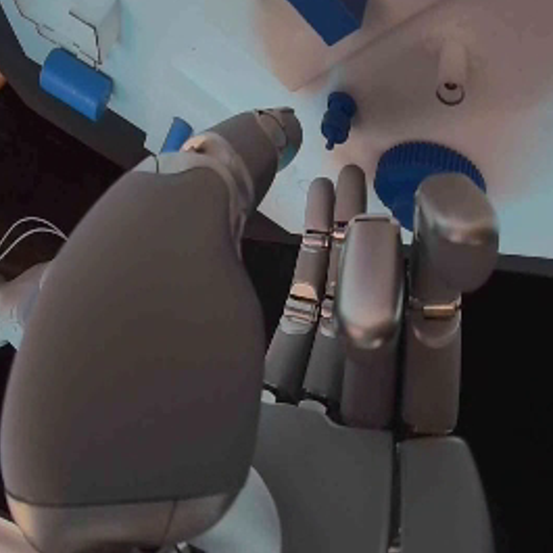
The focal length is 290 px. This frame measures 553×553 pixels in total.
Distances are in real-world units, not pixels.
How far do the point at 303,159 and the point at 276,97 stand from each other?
0.054 metres

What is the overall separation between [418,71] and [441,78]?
0.021 meters

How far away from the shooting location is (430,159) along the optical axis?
117 millimetres

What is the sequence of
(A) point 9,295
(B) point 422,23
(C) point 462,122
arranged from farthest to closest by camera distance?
(A) point 9,295, (C) point 462,122, (B) point 422,23

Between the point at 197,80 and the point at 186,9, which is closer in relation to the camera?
the point at 186,9

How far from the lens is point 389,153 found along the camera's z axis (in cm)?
13.8

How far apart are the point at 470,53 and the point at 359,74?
4.6cm

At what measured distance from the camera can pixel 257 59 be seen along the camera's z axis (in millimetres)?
113

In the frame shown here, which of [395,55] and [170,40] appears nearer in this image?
[395,55]

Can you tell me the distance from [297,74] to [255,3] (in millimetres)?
34

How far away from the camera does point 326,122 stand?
12.1 cm

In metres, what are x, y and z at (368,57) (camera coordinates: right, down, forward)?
(0.037, -0.066, 0.093)

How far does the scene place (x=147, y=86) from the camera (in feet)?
0.584

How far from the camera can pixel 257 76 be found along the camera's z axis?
5.12 inches

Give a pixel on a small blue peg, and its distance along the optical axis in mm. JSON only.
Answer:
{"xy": [337, 115], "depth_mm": 119}

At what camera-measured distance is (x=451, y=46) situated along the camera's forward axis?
71mm

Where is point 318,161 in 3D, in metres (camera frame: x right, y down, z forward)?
(0.029, -0.061, 0.183)

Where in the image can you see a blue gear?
(414, 180)

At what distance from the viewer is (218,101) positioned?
0.540 ft
